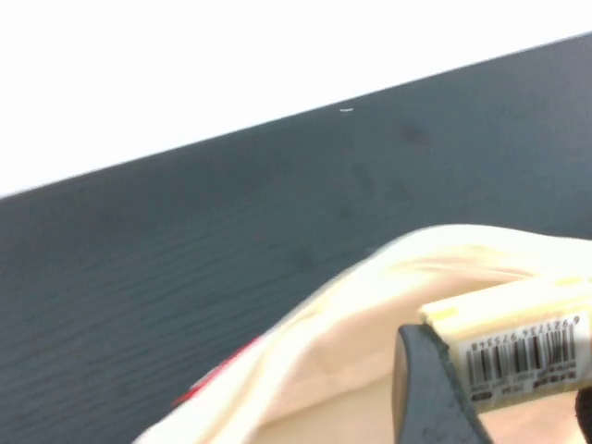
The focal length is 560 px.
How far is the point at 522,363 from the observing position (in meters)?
0.10

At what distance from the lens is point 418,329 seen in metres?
0.11

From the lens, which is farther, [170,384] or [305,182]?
[305,182]

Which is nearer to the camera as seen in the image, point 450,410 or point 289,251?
point 450,410

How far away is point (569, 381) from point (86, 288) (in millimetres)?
183

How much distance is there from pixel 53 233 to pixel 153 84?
0.310 feet

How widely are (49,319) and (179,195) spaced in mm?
77

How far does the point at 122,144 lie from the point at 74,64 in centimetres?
5.1

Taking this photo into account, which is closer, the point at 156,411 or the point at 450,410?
the point at 450,410

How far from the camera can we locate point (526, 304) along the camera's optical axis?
4.12 inches

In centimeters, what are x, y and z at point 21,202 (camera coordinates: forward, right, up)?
(24.0, -11.5, 1.4)

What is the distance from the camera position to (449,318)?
0.347ft

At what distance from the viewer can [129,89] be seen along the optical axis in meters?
0.28

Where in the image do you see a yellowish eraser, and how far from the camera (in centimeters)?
[504,347], 10.3 centimeters

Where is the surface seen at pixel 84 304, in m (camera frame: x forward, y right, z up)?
(0.226, -0.083, -0.028)

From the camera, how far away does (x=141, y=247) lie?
0.24m

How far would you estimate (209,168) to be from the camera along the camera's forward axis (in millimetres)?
271

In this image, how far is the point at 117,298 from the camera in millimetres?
230
